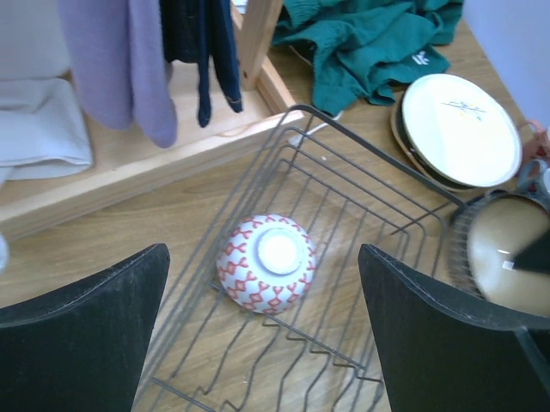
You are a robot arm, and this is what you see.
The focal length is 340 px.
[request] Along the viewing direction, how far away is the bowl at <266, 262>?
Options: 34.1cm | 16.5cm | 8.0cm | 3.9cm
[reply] 34.1cm
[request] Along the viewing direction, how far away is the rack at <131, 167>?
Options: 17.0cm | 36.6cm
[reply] 36.6cm
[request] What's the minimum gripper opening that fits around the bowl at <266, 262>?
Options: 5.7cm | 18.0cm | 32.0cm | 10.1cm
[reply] 10.1cm
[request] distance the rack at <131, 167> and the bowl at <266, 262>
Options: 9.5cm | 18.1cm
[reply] 18.1cm
